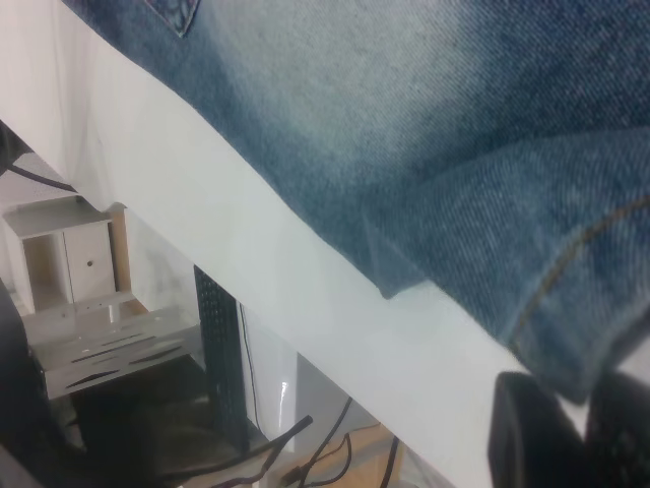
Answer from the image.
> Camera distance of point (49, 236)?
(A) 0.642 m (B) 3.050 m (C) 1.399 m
(B) 3.050 m
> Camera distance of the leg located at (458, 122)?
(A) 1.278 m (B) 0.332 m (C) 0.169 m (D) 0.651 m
(C) 0.169 m
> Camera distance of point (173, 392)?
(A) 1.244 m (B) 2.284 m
(A) 1.244 m
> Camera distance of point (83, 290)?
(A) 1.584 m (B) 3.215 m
(B) 3.215 m
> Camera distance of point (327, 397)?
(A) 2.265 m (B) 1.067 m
(B) 1.067 m
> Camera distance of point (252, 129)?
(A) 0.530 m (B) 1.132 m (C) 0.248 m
(C) 0.248 m
